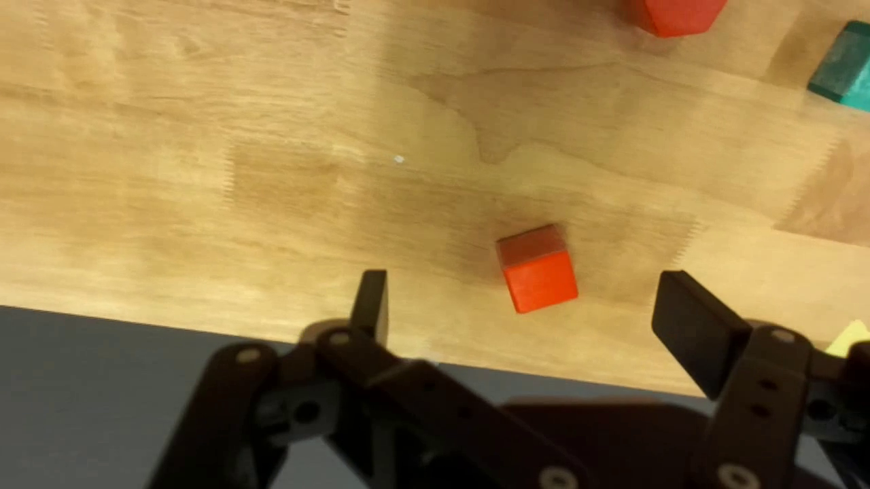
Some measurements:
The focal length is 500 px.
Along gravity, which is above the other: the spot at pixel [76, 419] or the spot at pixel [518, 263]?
It's the spot at pixel [518, 263].
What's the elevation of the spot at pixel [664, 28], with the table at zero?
It's 3cm up.
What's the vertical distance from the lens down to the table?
It's 25cm up.
